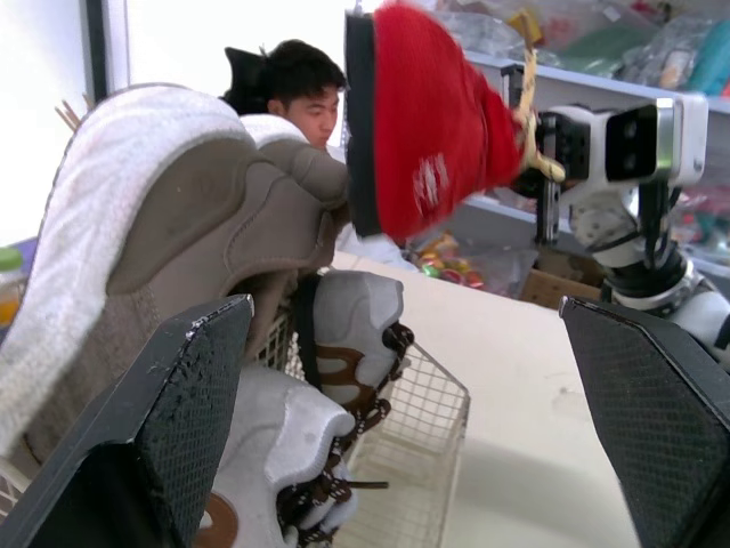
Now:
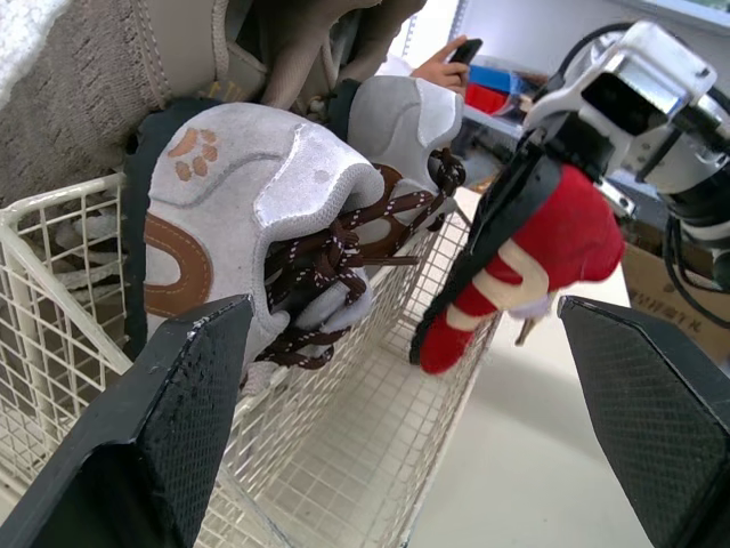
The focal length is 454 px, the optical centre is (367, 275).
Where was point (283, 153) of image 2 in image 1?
[279, 422]
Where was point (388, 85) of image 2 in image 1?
[341, 283]
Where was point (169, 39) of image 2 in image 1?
hidden
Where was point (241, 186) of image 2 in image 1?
[251, 453]
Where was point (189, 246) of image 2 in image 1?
[218, 503]
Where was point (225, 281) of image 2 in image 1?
[249, 526]
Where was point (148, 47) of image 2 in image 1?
hidden
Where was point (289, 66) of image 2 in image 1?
[264, 306]
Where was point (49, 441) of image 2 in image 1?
out of view
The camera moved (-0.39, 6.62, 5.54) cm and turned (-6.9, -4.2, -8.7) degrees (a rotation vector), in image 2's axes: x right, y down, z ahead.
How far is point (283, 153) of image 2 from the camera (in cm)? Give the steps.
In image 1: (279, 422)
Lens distortion: small
With the camera's turn undone = (279, 422) rotated by (6.9, 4.2, 8.7) degrees = (299, 351)
Disparity in y = 351 - 153 = 198 px
Pixels from centre = 351 - 275 = 76 px
Depth = (focal length * move down - pixels from centre * move ahead) / disparity = (454 * 6.62 - 76 * 5.54) / 198 = (3005.48 - 421.04) / 198 = 2584.44 / 198 = 13.1 cm
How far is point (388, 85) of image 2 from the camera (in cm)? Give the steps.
In image 1: (341, 283)
Lens distortion: small
With the camera's turn undone = (341, 283) rotated by (6.9, 4.2, 8.7) degrees = (377, 227)
Disparity in y = 227 - 85 = 142 px
Pixels from centre = 227 - 275 = -48 px
Depth = (focal length * move down - pixels from centre * move ahead) / disparity = (454 * 6.62 - (-48) * 5.54) / 142 = (3005.48 - (-265.92)) / 142 = 3271.4 / 142 = 23.0 cm
